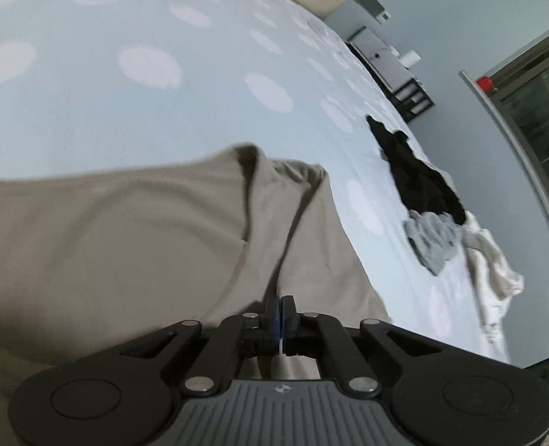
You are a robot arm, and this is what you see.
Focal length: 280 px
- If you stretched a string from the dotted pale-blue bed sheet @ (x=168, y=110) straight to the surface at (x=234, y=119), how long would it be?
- roughly 66 millimetres
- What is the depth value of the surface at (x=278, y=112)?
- It's about 302 millimetres away.
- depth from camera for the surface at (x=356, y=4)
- Estimated at 1114 millimetres.
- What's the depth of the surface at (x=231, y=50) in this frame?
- Looks like 317 millimetres.
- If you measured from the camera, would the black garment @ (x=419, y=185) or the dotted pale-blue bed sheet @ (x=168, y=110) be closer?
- The dotted pale-blue bed sheet, by the look of it.
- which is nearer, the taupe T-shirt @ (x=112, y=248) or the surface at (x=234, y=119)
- The nearer one is the taupe T-shirt @ (x=112, y=248).
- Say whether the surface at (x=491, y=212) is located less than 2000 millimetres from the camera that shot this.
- yes
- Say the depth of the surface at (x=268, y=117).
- The depth is 282 millimetres.
